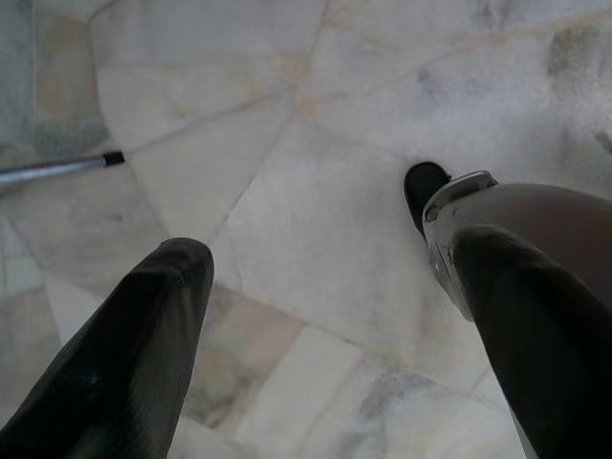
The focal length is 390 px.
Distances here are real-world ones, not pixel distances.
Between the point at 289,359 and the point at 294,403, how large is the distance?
0.088 metres

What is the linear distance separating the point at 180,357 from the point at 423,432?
0.701 metres

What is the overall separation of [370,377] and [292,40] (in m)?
0.563

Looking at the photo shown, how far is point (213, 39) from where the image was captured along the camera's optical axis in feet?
1.998

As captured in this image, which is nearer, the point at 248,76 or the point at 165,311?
the point at 165,311

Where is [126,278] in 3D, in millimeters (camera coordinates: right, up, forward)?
(-34, -9, 73)

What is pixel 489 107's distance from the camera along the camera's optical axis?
551mm

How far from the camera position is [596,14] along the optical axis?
1.681 ft

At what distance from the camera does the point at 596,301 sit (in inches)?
2.53

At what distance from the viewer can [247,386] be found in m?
0.717

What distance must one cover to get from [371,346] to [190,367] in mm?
596

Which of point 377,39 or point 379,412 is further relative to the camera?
point 379,412

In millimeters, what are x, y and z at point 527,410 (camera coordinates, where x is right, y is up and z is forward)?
(43, -35, 74)

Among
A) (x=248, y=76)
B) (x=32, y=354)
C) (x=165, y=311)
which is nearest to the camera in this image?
(x=165, y=311)

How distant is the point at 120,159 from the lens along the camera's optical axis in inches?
26.69

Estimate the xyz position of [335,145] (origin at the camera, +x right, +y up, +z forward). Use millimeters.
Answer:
(42, 134, 602)

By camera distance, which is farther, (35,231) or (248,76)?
(35,231)

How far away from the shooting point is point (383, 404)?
0.665 m

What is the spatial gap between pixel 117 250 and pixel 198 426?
0.384m

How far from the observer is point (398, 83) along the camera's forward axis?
0.568m

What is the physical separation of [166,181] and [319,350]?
39.9 centimetres

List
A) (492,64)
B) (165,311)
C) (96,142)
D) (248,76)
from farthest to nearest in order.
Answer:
(96,142), (248,76), (492,64), (165,311)

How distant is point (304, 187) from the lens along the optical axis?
0.623m
